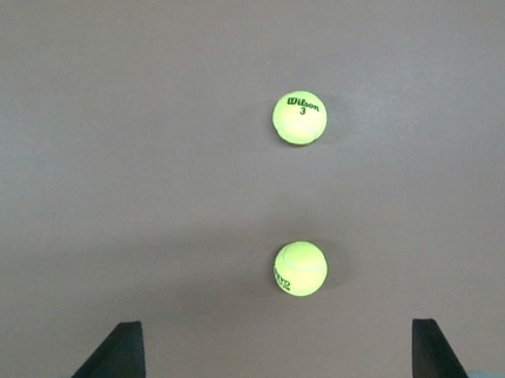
Question: Which way is the yellow-green tennis ball seen at (301, 261) from the fingertips, left or right, and how far (centimeters)?
Answer: 0.6 to the right

Question: How far in front of the end effector tip, along its axis, is the yellow-green tennis ball seen at (301, 261) (centimeters)? Leave out the unit.
Answer: 37.8

